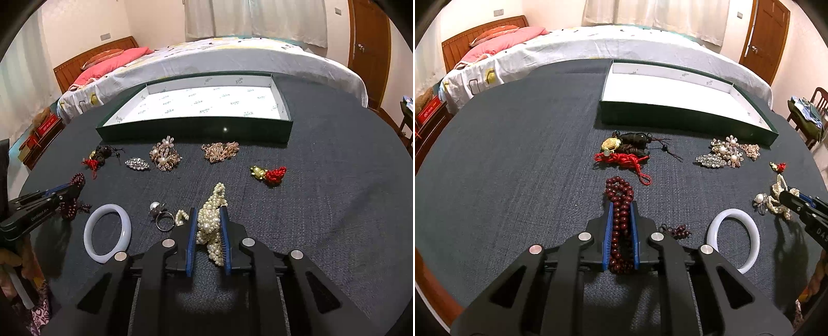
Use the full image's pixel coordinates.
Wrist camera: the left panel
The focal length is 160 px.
From the camera, how far is the bed near 219,54? Round it.
roughly 0.46 metres

Quick sanity check: the crystal brooch near 137,163 more than 0.13 metres out from the camera?
yes

Which one is less deep in the scene, the pearl brooch near 165,155 or pixel 120,98?
the pearl brooch near 165,155

how far apart the pearl brooch near 165,155 and the bed near 219,54
Round it.
roughly 0.50 metres

How much deeper does pixel 202,146 sit in the image than pixel 105,250? Round it.
roughly 0.08 metres

What is the depth value of the tray near 196,129? Round it.
roughly 0.20 metres

